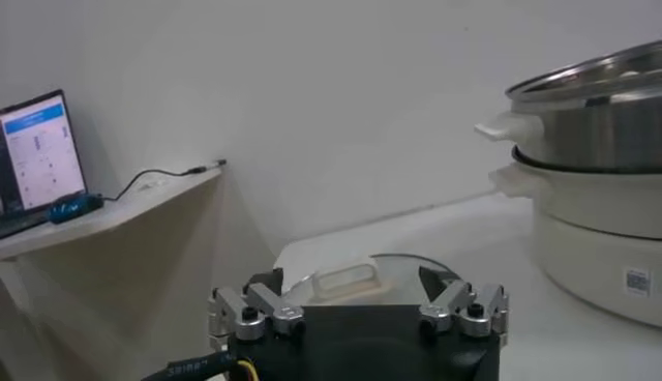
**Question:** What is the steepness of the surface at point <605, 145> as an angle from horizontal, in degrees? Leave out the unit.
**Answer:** 89

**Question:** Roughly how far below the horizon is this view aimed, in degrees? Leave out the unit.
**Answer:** 13

